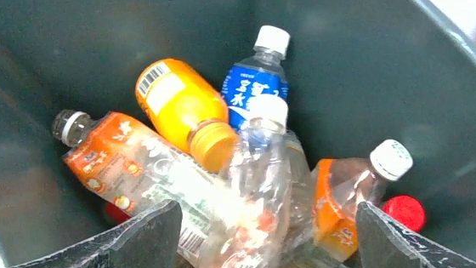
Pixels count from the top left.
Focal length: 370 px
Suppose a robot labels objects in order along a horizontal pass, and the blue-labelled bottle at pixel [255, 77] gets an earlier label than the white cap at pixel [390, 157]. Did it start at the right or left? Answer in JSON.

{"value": "left"}

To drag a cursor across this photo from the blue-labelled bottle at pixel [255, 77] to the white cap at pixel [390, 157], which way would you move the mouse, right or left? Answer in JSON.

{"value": "right"}

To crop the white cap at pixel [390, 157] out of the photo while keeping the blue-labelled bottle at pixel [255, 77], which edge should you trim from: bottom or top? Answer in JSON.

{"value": "bottom"}

